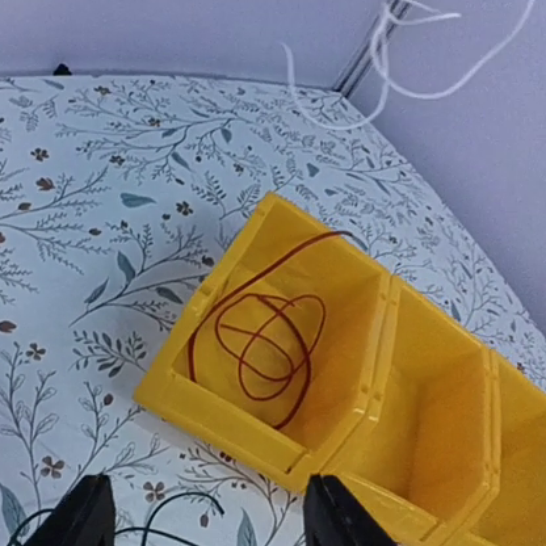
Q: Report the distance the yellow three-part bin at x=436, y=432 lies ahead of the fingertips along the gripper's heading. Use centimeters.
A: about 17.3cm
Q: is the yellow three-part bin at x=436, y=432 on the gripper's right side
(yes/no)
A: yes
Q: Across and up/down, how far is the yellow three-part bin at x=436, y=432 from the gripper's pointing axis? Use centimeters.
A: right: 18.9cm, down: 17.5cm
